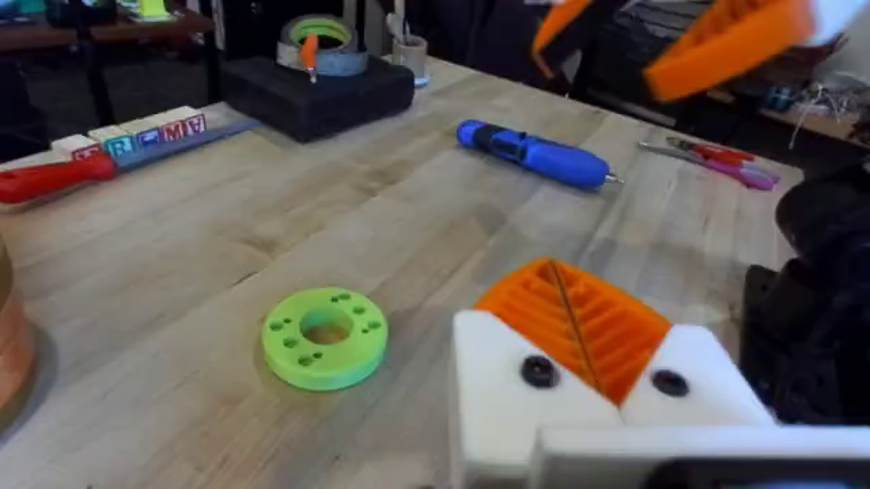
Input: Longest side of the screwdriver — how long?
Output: 20.8 cm
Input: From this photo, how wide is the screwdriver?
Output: 4.2 cm
